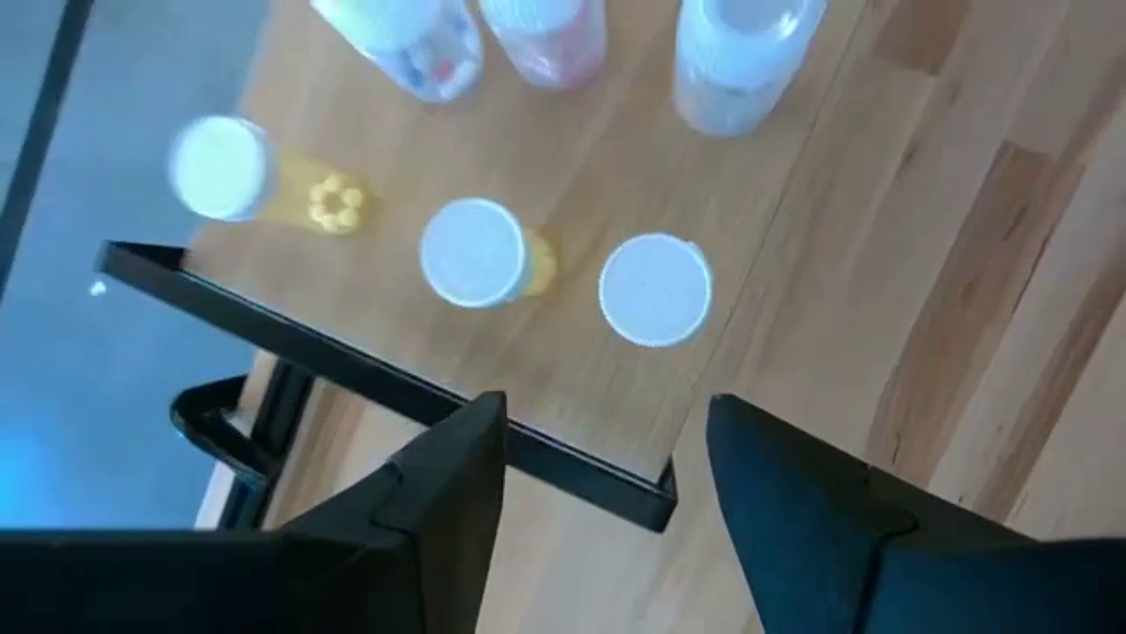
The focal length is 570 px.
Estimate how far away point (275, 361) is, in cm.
35.9
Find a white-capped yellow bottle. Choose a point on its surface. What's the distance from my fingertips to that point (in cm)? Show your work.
Where the fingertips would meet: at (619, 422), depth: about 11.0 cm
White-capped yellow bottle: at (243, 178), depth: about 14.8 cm
Ahead = object depth - fingertip depth = 14.8 - 11.0 = 3.8 cm
Right of the fingertips: about -9.5 cm
Down from the fingertips: about -5.7 cm
Straight-line distance = sqrt(ahead^2 + right^2 + down^2) = sqrt(3.8^2 + (-9.5)^2 + (-5.7)^2) = 11.7 cm
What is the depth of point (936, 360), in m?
0.316
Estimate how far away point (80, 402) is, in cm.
135.3
